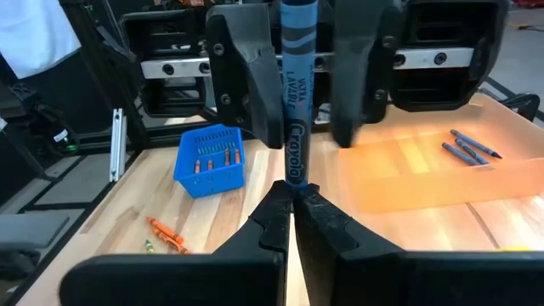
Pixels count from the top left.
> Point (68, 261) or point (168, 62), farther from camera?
point (68, 261)
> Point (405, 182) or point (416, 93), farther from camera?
point (405, 182)
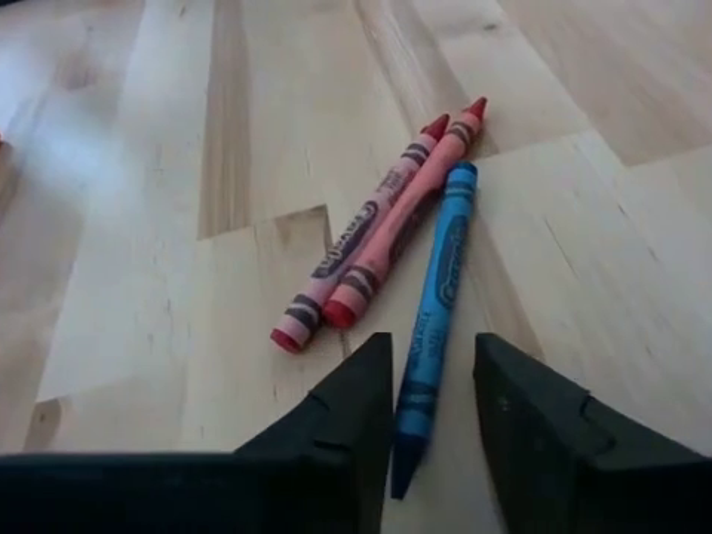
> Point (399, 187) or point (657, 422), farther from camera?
point (399, 187)
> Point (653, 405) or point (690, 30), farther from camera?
point (690, 30)
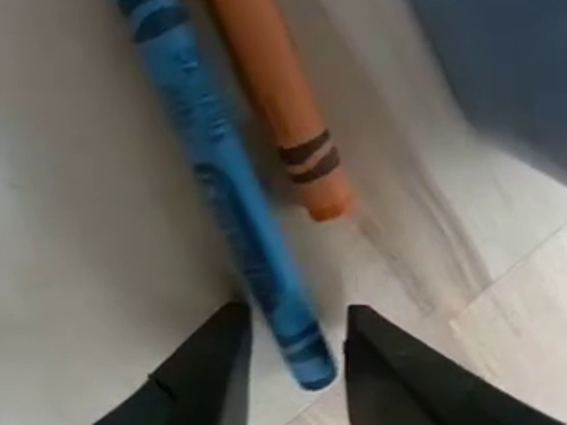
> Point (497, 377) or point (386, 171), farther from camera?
point (497, 377)
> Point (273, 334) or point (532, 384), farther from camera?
point (532, 384)
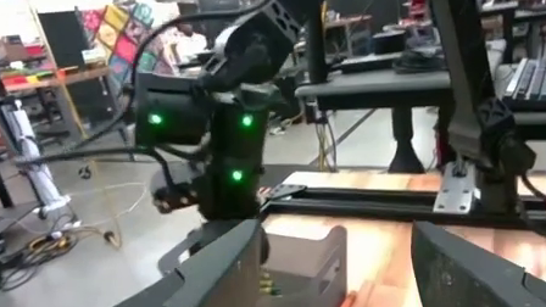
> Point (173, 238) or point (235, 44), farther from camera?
point (173, 238)
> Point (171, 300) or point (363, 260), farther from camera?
point (363, 260)
